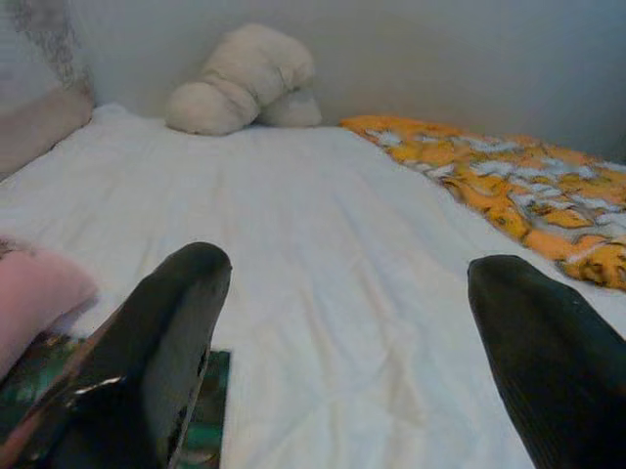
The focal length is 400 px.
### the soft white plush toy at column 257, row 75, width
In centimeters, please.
around 25.0 cm

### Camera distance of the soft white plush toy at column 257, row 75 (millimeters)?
around 1028 mm

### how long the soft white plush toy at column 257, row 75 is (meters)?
around 0.355 m

